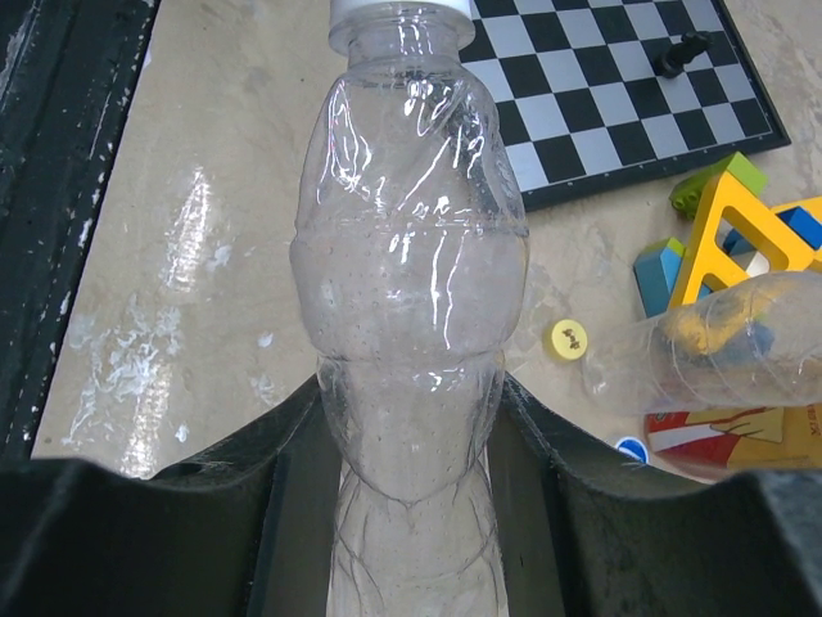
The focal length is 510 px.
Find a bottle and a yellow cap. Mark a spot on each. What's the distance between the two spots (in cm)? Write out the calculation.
Bottle: pixel (409, 247), depth ≈ 9.1 cm
Yellow cap: pixel (567, 339), depth ≈ 35.5 cm
Difference across the image ≈ 10.9 cm
Depth difference = 35.5 - 9.1 = 26.4 cm
Straight-line distance = √(difference across the image² + depth difference²) = √(10.9² + 26.4²) = 28.6 cm
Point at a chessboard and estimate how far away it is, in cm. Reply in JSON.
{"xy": [592, 122], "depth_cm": 39.3}
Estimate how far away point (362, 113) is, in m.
0.097
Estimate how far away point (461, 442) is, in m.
0.099
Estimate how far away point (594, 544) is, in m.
0.057
